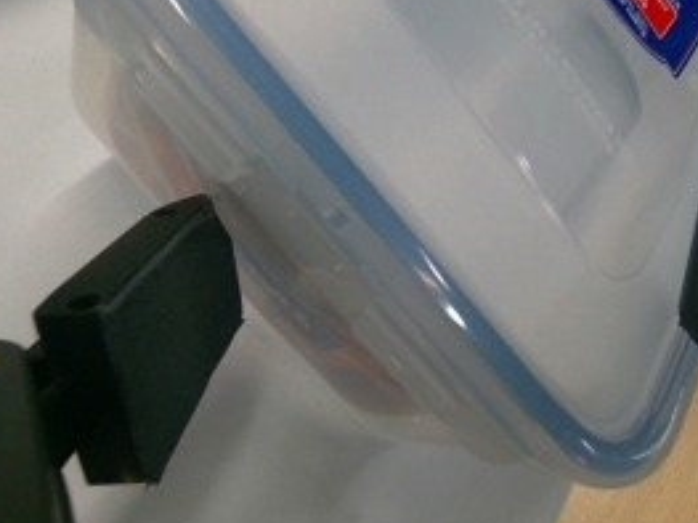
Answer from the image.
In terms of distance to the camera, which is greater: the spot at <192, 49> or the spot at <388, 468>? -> the spot at <388, 468>
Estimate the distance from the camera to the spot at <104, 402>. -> 0.074 m
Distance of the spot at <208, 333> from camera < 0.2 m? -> yes
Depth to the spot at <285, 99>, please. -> 0.079 m
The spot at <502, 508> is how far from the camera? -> 0.142 m
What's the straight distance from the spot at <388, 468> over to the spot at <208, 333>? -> 0.064 m
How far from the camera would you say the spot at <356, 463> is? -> 0.136 m
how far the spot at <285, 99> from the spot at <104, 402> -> 0.044 m
